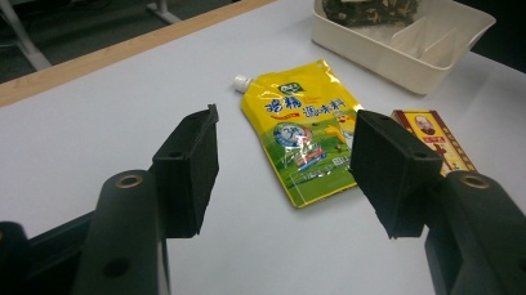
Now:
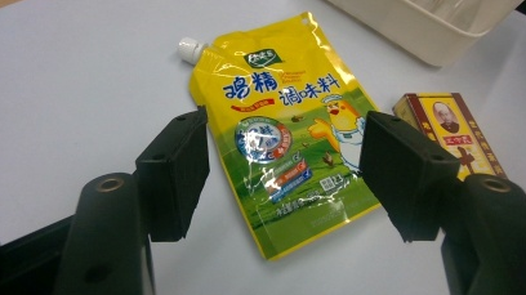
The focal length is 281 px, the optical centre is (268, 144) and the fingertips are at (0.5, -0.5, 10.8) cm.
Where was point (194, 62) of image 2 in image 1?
[243, 91]
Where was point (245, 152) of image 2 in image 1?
[281, 142]
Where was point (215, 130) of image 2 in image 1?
[260, 130]
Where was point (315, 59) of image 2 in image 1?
[328, 89]
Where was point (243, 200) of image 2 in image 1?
[280, 171]
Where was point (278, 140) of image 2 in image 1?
[302, 135]
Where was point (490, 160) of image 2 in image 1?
[459, 153]
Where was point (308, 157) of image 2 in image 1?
[324, 146]
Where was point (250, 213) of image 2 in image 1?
[285, 178]
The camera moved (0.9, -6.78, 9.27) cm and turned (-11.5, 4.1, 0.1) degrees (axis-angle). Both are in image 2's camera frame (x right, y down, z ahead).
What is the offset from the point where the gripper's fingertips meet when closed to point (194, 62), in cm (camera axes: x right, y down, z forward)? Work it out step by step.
In image 1: (243, 91)
Lens distortion: small
Corrected for the turn = (243, 91) rotated by (11.5, -4.1, -0.1) degrees = (220, 29)
Shift in y = 29 - 62 = -33 px
Pixels from centre = 29 - 144 = -115 px
Depth = (focal length * move down - pixels from centre * move ahead) / shift = (281 * (-6.78) - (-115) * 9.27) / (-33) = (-1905.18 - (-1066.05)) / (-33) = -839.13 / (-33) = 25.4 cm
Right of the camera = (x - centre x) * depth / focal length = (194 - 268) * 25.4 / 281 = -6.7 cm
Down from the camera = (y - centre y) * depth / focal length = (62 - 144) * 25.4 / 281 = -7.4 cm
From the fingertips = (right, down, depth) - fingertips = (-6.7, -7.4, 25.4) - (0.5, -0.5, 10.8) = (-7.2, -6.9, 14.6) cm
Would closing now pinch that exact spot? no
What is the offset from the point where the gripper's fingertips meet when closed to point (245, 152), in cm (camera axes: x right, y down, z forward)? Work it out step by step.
In image 1: (281, 142)
Lens distortion: small
Corrected for the turn = (281, 142) rotated by (11.5, -4.1, -0.1) degrees = (261, 85)
Shift in y = 85 - 152 = -67 px
Pixels from centre = 85 - 144 = -59 px
Depth = (focal length * move down - pixels from centre * move ahead) / shift = (281 * (-6.78) - (-59) * 9.27) / (-67) = (-1905.18 - (-546.93)) / (-67) = -1358.25 / (-67) = 20.3 cm
Right of the camera = (x - centre x) * depth / focal length = (245 - 268) * 20.3 / 281 = -1.7 cm
Down from the camera = (y - centre y) * depth / focal length = (152 - 144) * 20.3 / 281 = 0.6 cm
From the fingertips = (right, down, depth) - fingertips = (-1.7, 0.6, 20.3) - (0.5, -0.5, 10.8) = (-2.2, 1.1, 9.5) cm
Would closing now pinch that exact spot? no
